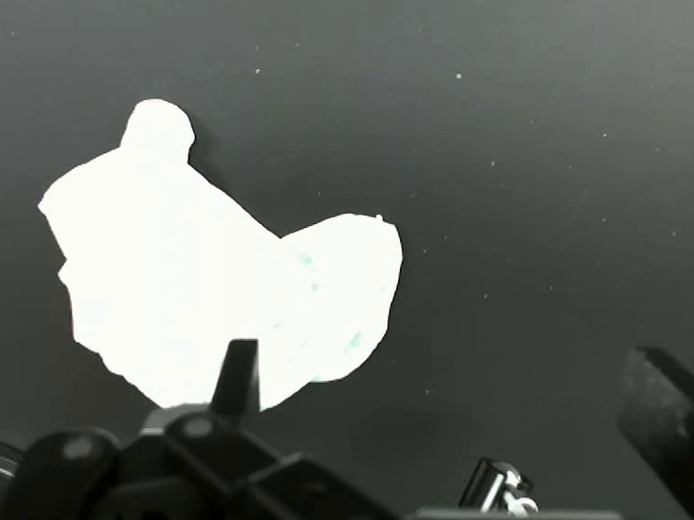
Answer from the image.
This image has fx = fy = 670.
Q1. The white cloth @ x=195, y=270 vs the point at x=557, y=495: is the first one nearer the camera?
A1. Yes

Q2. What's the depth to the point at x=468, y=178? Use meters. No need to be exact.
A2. 0.44 m

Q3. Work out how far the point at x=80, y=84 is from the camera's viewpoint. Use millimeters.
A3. 412 mm

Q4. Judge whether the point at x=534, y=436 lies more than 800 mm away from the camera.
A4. No

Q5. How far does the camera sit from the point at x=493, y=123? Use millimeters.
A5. 431 mm

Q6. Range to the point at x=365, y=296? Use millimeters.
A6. 464 mm

